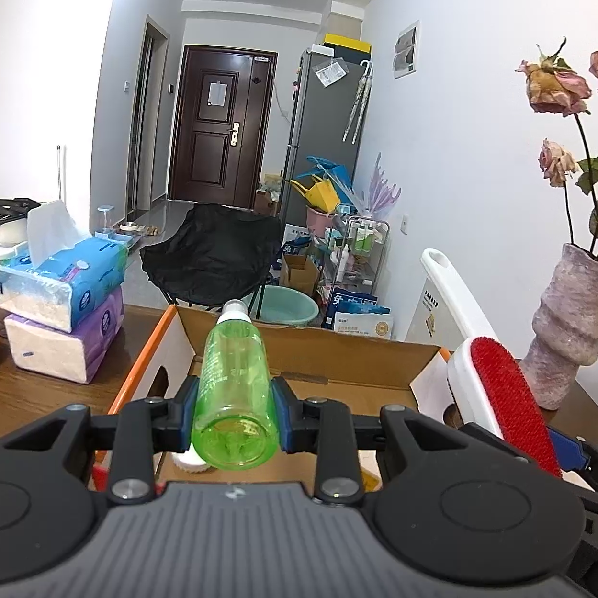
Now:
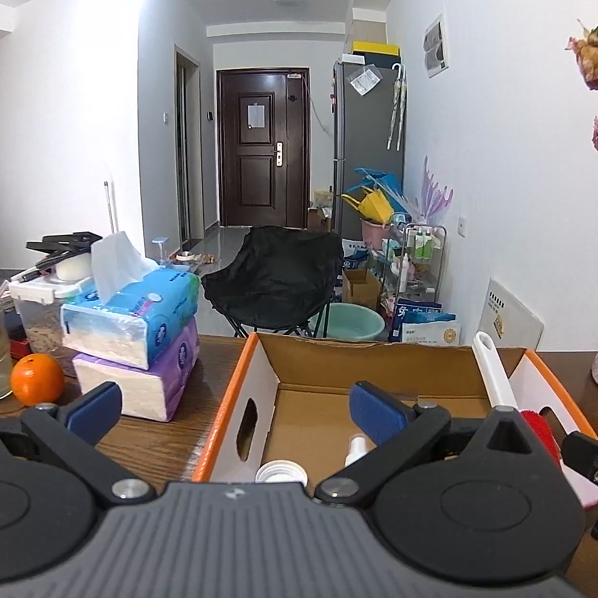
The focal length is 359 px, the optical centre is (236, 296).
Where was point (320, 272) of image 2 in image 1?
[258, 254]
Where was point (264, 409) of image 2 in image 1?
[175, 377]
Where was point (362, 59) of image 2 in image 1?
[331, 51]
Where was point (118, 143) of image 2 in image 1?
[75, 108]
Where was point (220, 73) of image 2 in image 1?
[188, 48]
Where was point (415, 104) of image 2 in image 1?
[377, 101]
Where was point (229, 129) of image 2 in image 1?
[188, 104]
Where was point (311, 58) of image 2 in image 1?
[281, 43]
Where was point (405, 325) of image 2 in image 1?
[338, 314]
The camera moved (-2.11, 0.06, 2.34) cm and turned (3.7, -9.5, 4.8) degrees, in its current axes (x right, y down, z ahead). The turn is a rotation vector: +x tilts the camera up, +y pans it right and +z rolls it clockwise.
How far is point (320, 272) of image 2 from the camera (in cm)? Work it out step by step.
Same point in image 1: (258, 254)
Lens distortion: small
Corrected for the turn = (258, 254) rotated by (-3.7, 9.5, -4.8) degrees = (316, 272)
Parallax in x = 316 - 320 = -4 px, too small to triangulate
Depth ≈ 152.6 cm
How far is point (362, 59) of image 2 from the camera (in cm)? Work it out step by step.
Same point in image 1: (331, 51)
Lens distortion: too large to triangulate
Depth ≈ 224.4 cm
